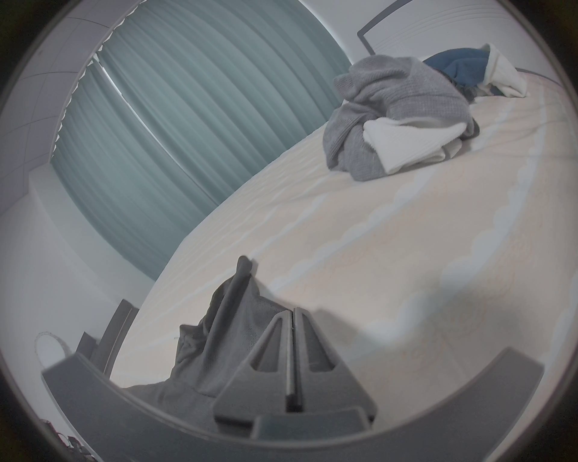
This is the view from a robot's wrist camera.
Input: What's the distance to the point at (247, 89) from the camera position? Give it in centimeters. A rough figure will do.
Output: 91cm.
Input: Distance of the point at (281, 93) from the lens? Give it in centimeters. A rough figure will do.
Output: 96cm.
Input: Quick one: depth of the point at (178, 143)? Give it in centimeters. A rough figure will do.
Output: 103cm.
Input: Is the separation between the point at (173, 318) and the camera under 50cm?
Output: Yep.
